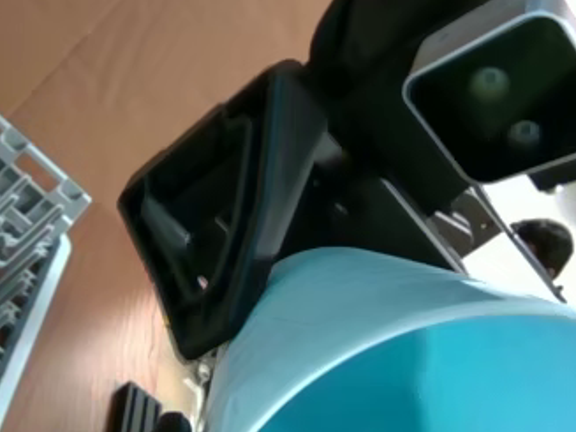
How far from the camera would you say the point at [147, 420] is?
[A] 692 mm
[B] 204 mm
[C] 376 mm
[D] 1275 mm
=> A
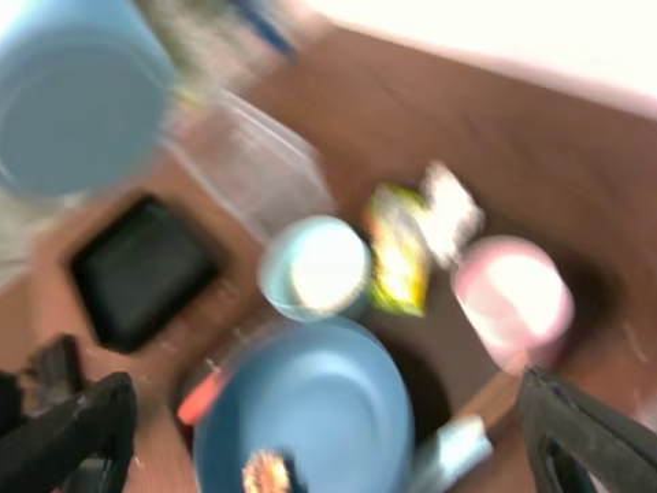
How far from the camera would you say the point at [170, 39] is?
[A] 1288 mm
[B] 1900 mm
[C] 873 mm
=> C
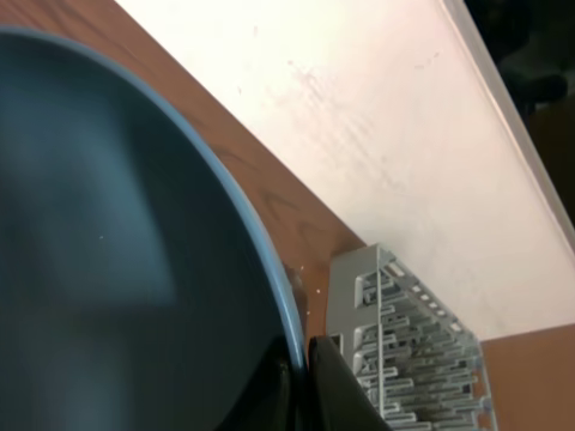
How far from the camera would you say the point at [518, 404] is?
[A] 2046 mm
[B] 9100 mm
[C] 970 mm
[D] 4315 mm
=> C
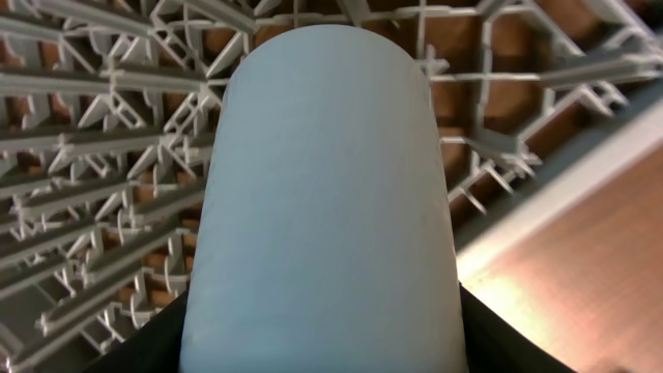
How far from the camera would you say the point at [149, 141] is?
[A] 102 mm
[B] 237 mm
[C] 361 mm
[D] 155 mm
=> B
